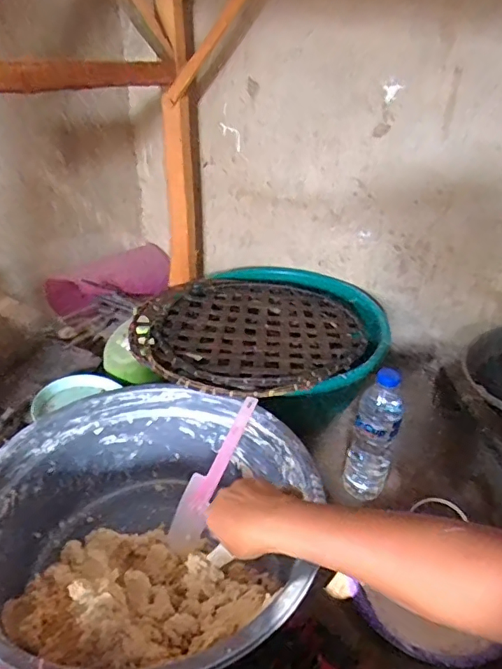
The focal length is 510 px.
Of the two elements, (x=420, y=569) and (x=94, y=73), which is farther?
(x=94, y=73)

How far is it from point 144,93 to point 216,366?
0.719m

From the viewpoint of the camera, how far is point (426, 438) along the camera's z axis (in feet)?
3.210

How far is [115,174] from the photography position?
120.1 centimetres

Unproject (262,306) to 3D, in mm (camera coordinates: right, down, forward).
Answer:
(23, -55, 987)

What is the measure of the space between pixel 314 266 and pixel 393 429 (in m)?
0.515

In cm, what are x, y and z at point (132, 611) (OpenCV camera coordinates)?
(-12.9, 30.0, 55.2)

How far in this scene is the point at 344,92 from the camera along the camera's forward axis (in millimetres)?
935

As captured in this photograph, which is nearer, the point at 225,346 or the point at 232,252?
the point at 225,346

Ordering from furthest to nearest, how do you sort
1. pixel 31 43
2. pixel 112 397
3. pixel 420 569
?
pixel 31 43, pixel 112 397, pixel 420 569

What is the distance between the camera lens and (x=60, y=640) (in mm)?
514

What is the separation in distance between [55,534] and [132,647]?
0.281m

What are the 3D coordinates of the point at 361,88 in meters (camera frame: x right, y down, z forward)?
(0.199, -0.442, 0.917)

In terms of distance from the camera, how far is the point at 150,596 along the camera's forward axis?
0.568 metres

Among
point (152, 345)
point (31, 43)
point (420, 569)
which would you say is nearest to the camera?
point (420, 569)

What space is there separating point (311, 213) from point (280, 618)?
0.815m

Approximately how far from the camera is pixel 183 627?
20.73 inches

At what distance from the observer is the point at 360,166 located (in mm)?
1010

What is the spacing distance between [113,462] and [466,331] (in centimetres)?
72.8

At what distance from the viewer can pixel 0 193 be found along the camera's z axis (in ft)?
3.144

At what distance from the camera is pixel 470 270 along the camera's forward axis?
108.0 cm

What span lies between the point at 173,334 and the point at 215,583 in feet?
1.379

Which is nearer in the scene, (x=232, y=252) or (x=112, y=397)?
(x=112, y=397)
